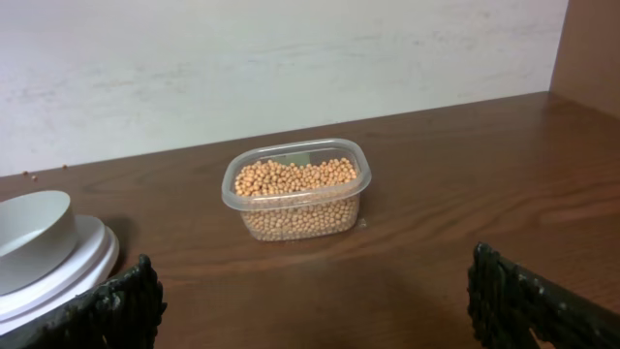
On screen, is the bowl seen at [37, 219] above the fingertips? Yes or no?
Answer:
yes
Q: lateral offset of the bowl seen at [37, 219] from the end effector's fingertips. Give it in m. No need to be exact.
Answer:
left: 0.31 meters
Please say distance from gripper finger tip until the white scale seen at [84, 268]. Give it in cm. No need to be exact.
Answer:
32 centimeters
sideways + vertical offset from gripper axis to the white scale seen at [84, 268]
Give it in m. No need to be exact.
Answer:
left: 0.22 meters, down: 0.14 meters
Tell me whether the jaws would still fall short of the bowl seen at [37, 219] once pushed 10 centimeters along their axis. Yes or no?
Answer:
yes
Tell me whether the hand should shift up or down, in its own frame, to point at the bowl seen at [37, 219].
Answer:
down
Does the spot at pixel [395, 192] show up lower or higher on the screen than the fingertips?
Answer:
higher
